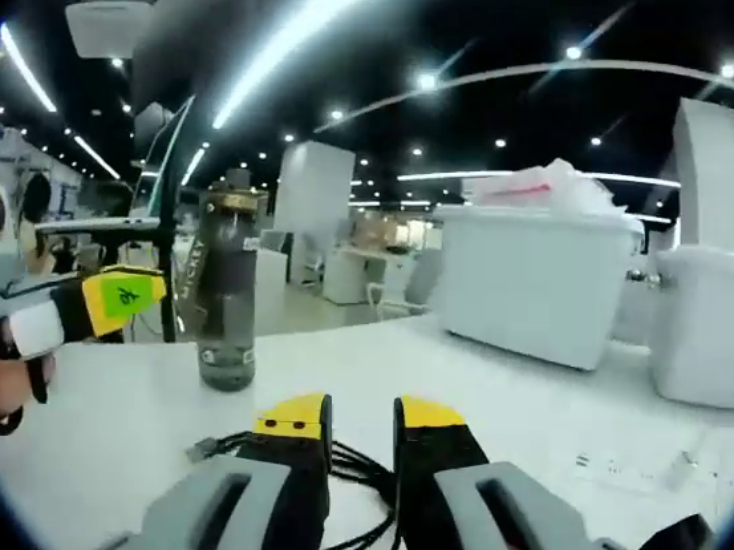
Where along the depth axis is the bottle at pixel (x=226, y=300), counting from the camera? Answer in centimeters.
26.0
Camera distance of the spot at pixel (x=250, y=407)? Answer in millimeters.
261
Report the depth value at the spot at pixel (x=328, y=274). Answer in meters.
3.784
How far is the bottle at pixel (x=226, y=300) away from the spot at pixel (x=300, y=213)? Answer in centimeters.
455.5
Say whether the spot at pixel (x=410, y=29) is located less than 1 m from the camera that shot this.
no
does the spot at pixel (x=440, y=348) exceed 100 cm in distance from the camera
no
